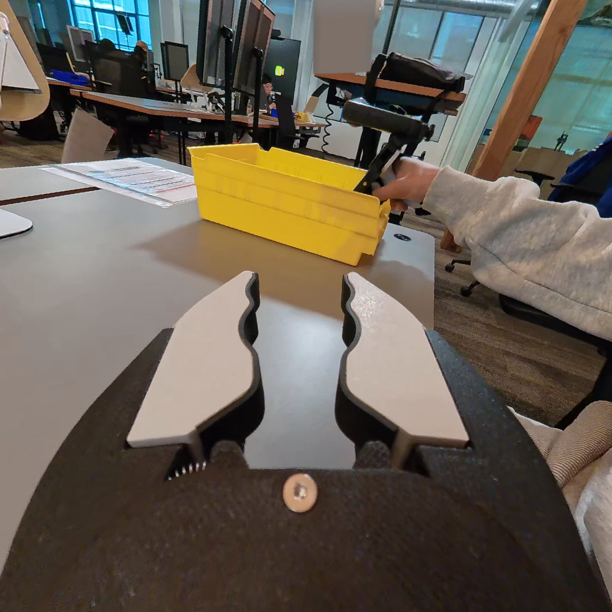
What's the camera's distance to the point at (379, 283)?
39.2 centimetres

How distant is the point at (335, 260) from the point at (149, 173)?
49.8 centimetres

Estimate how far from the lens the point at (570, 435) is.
29.1 centimetres

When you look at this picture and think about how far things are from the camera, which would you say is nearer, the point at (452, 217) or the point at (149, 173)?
The point at (452, 217)

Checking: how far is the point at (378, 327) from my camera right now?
9.3 centimetres

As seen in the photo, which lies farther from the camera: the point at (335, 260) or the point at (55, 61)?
The point at (55, 61)

